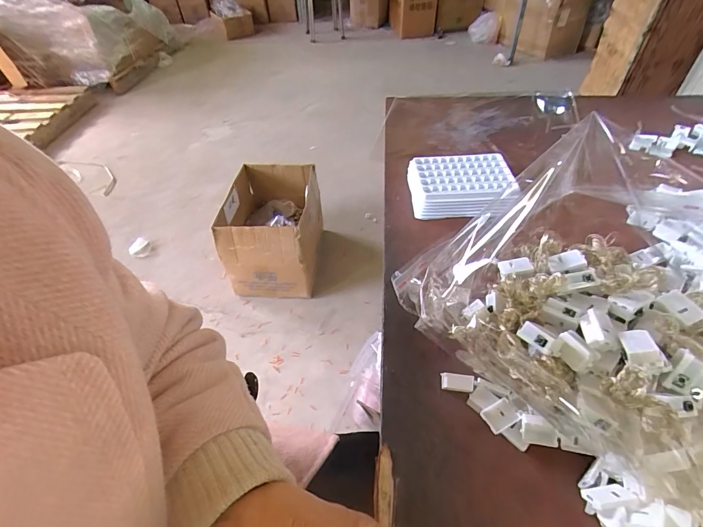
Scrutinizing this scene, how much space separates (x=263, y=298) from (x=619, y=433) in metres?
1.166

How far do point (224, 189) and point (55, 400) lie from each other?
1.694 meters

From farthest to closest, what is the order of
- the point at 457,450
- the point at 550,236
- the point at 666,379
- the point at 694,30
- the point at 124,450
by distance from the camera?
the point at 694,30, the point at 550,236, the point at 457,450, the point at 666,379, the point at 124,450

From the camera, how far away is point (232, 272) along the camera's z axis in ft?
4.020

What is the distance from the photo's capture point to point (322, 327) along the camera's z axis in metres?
1.228

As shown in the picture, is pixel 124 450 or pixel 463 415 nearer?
pixel 124 450

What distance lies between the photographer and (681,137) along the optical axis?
0.587 m

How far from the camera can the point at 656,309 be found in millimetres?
284

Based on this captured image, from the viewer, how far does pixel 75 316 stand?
191 mm

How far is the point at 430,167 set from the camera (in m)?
0.508

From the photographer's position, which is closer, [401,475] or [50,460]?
[50,460]

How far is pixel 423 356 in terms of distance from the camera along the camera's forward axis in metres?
0.352

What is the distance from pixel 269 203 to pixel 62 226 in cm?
125.7

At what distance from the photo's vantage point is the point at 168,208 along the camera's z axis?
168.9cm

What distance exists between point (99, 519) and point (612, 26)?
60.75 inches

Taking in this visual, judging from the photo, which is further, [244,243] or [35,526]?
[244,243]

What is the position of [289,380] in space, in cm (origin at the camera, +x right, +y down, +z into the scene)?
(-18.5, 35.1, 111.8)

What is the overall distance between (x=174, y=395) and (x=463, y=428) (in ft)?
0.757

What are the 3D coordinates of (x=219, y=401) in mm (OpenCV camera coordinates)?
(-100, 104, 283)

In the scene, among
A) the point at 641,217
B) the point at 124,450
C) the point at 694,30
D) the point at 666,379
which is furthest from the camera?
the point at 694,30

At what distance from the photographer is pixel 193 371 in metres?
0.296

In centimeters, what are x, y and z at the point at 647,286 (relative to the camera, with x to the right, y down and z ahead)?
(21.8, 1.7, 27.5)

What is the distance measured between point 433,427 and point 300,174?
1.172m
